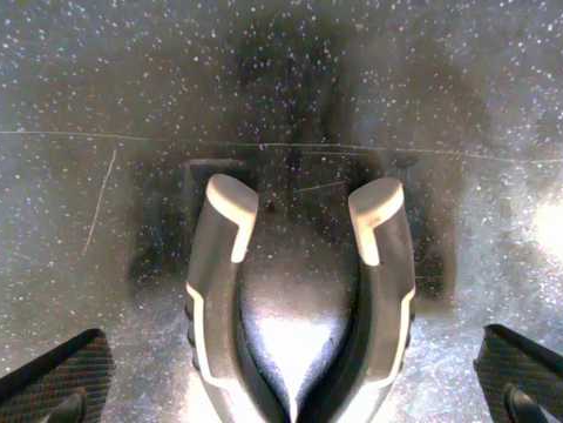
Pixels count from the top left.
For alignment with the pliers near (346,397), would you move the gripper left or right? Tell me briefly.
Right for the pliers near (346,397).
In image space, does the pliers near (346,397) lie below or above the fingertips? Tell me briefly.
In the shot, the pliers near (346,397) is below the fingertips.
